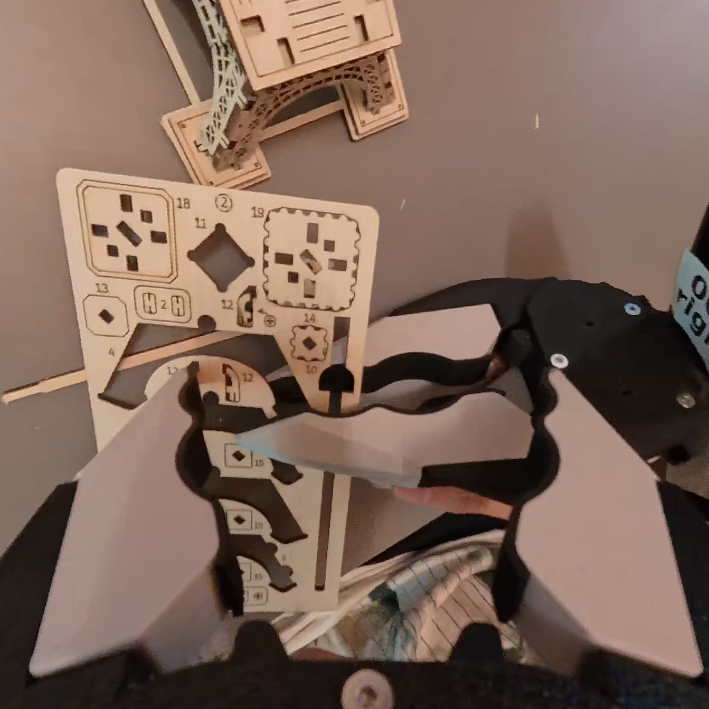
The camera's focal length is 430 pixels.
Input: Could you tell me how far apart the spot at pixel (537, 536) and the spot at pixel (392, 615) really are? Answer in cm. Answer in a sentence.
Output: A string stretched from the spot at pixel (537, 536) to the spot at pixel (392, 615) would measure 22.7 cm.
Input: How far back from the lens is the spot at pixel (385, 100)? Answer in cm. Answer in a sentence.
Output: Measured from the camera, the spot at pixel (385, 100) is 16.1 cm away.
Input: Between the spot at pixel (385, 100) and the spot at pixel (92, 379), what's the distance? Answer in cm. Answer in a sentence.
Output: Measured in 3D, the distance from the spot at pixel (385, 100) to the spot at pixel (92, 379) is 13.9 cm.
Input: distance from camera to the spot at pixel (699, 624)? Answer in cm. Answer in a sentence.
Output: In camera coordinates, the spot at pixel (699, 624) has a depth of 5.5 cm.
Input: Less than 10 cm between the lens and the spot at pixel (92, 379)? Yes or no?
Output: no
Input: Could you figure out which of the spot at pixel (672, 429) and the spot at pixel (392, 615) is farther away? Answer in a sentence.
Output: Comparing the spot at pixel (672, 429) with the spot at pixel (392, 615), the object at greater depth is the spot at pixel (392, 615).
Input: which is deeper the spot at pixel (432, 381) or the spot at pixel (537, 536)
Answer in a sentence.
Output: Looking at the spot at pixel (432, 381) and the spot at pixel (537, 536), the one further back is the spot at pixel (432, 381).
